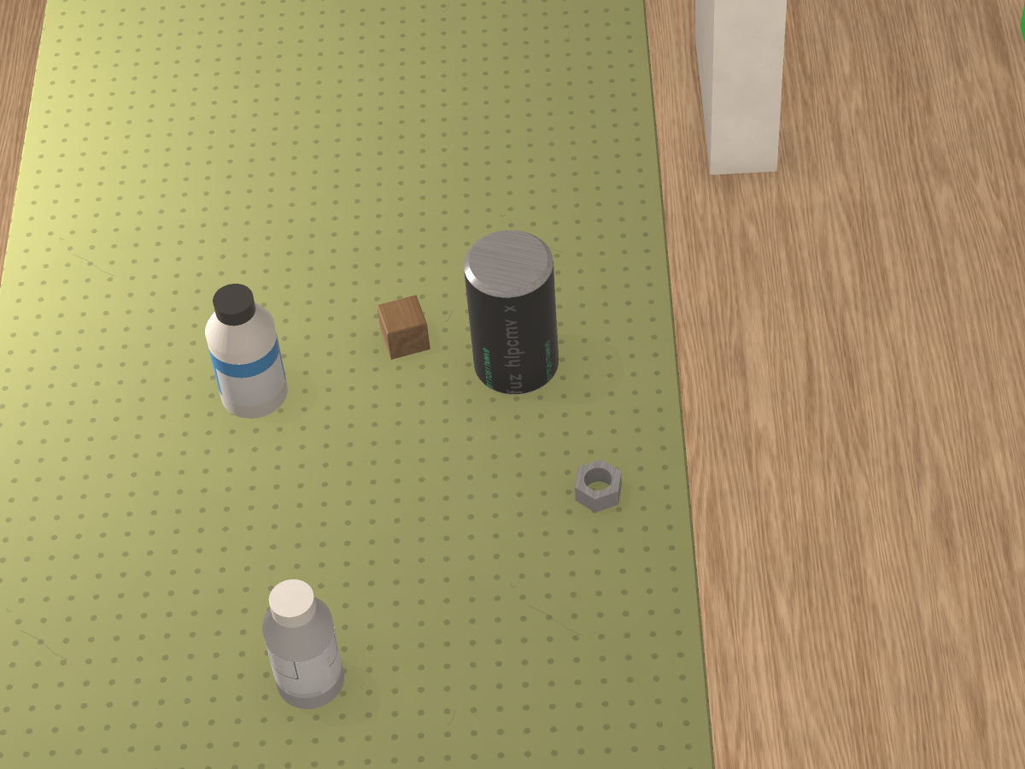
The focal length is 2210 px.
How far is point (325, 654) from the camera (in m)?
1.493
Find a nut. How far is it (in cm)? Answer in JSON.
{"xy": [598, 475], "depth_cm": 163.6}
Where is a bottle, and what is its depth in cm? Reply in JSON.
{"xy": [245, 354], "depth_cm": 163.8}
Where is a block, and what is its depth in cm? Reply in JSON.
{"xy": [403, 326], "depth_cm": 170.5}
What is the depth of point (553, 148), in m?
1.863
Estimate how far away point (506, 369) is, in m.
1.669
